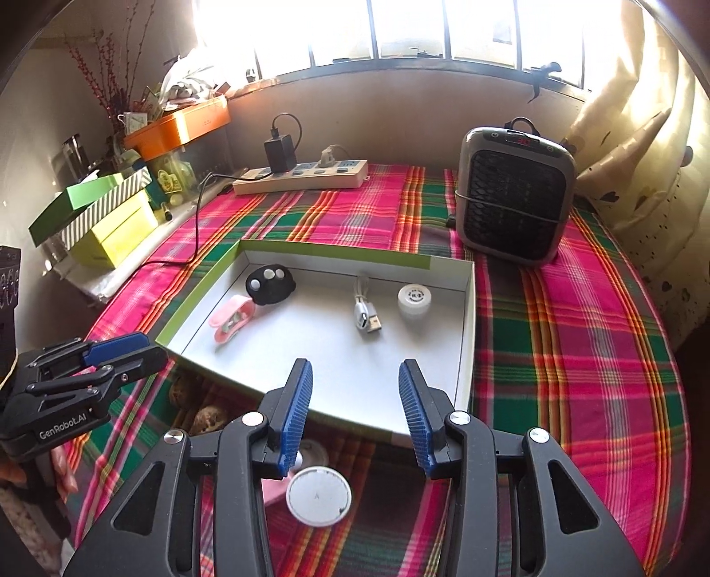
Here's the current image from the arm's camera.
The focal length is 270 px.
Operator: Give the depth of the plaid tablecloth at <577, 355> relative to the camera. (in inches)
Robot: 6.8
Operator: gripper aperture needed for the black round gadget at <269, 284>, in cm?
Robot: 4.4
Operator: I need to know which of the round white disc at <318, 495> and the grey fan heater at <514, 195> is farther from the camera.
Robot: grey fan heater
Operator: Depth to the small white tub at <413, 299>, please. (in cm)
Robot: 21.0
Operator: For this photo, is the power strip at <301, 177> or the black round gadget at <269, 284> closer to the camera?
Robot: black round gadget
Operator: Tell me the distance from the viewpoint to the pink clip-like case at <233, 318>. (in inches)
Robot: 8.9
